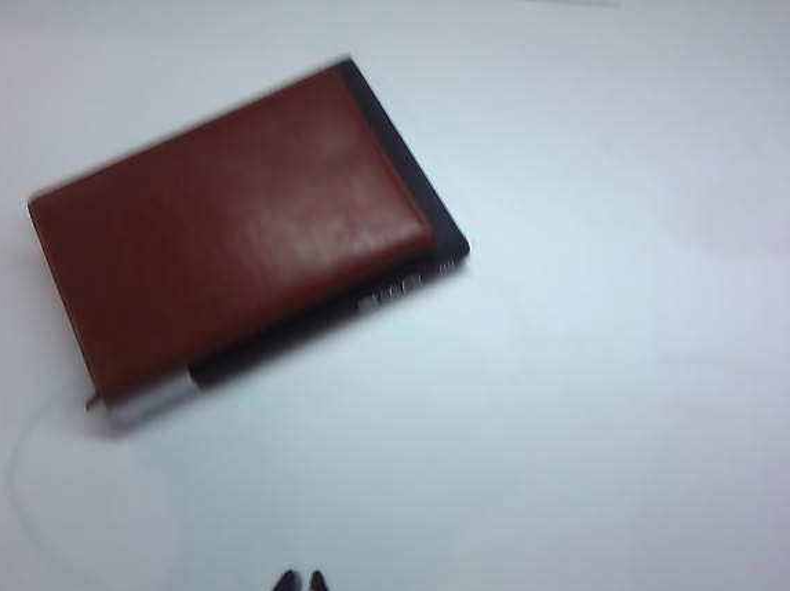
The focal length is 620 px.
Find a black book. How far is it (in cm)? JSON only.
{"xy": [411, 166], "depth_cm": 42.1}
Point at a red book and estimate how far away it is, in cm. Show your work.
Location: (232, 227)
Edge pixels: (69, 316), (411, 153)
Size in pixels = √((411 − 69)² + (316 − 153)²) = 379 px
True size ≈ 24.2 cm
Depth = focal length × true size ÷ size in pixels = 620 × 24.2 ÷ 379 = 39.6 cm
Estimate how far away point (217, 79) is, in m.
0.485
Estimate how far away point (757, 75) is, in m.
0.451
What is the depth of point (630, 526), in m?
0.364
